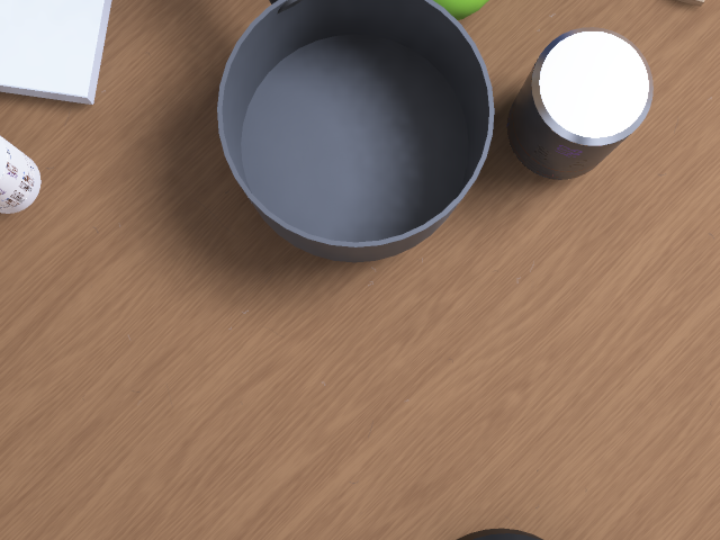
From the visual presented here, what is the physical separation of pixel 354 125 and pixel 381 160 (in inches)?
1.22

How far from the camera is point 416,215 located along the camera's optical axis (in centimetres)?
74.3

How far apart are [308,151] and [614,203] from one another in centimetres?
21.7

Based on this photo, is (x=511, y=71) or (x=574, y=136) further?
(x=511, y=71)

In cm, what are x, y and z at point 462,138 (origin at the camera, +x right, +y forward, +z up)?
(7.2, 75.0, 9.2)

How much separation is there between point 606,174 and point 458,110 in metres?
0.113

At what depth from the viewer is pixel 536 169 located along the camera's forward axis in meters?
0.737

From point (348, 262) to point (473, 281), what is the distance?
0.087 metres

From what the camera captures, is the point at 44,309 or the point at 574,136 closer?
the point at 574,136

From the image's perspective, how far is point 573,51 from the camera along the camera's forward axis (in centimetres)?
64.9

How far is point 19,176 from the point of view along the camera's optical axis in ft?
2.298

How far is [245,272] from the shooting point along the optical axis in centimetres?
74.1

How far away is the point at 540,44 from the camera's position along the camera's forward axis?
30.03 inches

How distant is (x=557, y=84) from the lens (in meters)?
0.646

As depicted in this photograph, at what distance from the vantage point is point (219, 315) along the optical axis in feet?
2.420

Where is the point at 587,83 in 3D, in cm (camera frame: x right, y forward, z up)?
(13.7, 64.6, 11.2)

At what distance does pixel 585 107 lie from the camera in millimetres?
645

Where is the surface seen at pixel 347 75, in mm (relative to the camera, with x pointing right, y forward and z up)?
(-9, 754, 136)

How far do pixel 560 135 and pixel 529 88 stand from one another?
3.7 centimetres

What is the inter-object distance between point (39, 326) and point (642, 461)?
1.383 feet
